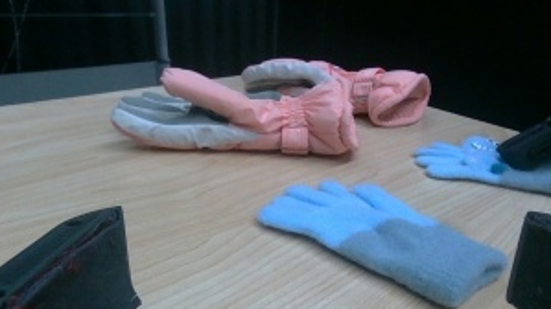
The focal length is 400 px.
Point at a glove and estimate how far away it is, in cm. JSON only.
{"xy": [358, 221], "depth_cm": 23.2}
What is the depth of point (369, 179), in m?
0.312
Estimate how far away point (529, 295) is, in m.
0.084
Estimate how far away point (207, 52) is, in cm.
135.1
